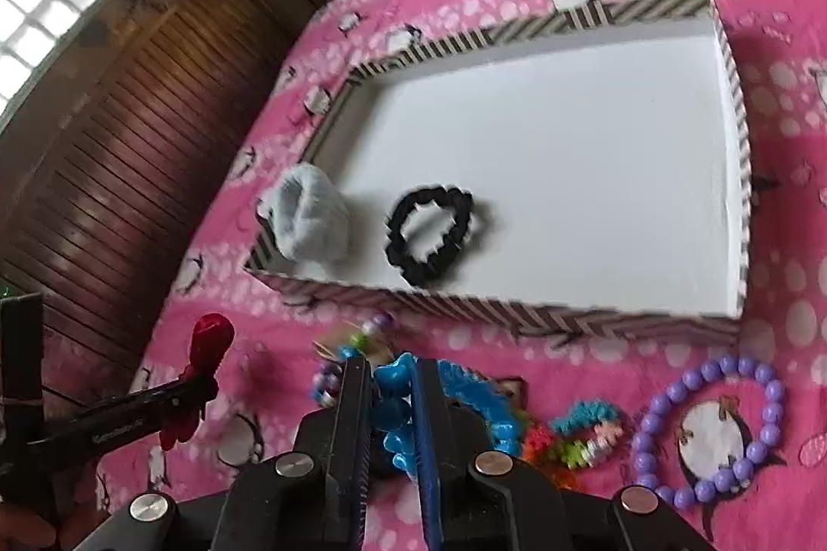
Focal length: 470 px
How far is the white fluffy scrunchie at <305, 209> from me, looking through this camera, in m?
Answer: roughly 0.330m
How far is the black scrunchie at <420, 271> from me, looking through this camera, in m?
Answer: roughly 0.281m
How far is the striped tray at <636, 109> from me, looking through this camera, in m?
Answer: roughly 0.255m
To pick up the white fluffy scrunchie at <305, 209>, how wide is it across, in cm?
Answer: roughly 5.8cm
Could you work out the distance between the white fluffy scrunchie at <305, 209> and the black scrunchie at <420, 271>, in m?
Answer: roughly 0.100m
